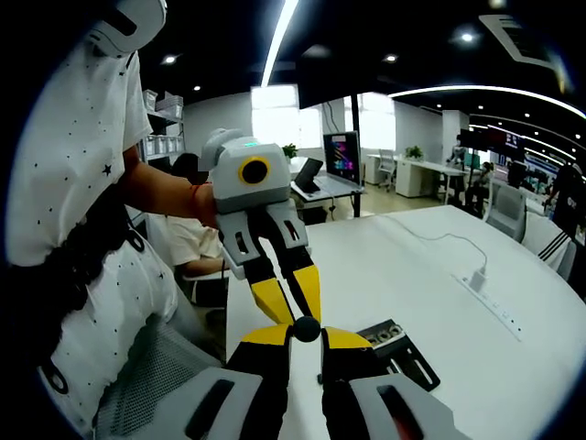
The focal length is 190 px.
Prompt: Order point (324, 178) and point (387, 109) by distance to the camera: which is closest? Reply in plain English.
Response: Should be point (324, 178).

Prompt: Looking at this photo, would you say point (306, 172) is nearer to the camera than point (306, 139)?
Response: yes

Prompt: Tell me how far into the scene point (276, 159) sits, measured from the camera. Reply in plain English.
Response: Somewhere near 160 mm.

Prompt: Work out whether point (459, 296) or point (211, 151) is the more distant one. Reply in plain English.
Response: I think point (459, 296).

